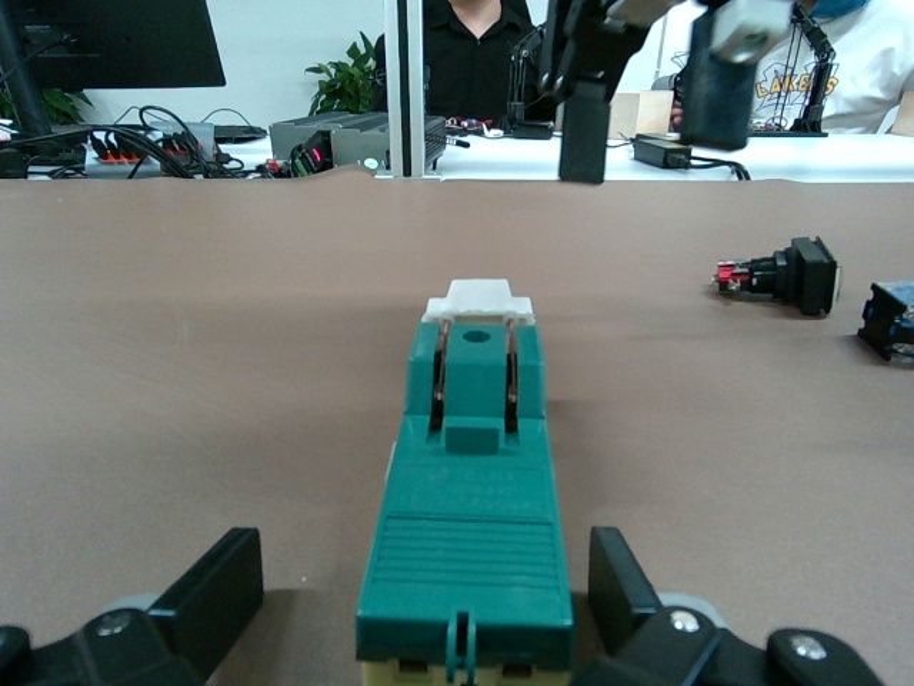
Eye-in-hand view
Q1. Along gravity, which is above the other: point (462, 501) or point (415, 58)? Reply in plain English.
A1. It's point (415, 58).

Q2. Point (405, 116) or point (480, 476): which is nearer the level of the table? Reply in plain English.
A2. It's point (480, 476).

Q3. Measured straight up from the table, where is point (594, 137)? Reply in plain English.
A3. It's 9.4 cm up.

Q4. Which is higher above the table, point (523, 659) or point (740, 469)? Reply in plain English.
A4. Point (523, 659) is higher.

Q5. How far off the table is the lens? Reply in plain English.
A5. It's 12.7 cm up.

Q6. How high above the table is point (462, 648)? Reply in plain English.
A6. Its height is 2.4 cm.

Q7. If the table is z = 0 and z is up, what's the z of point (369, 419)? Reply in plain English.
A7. It's 0.0 cm up.

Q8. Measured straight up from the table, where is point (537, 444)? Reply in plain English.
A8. Its height is 3.2 cm.

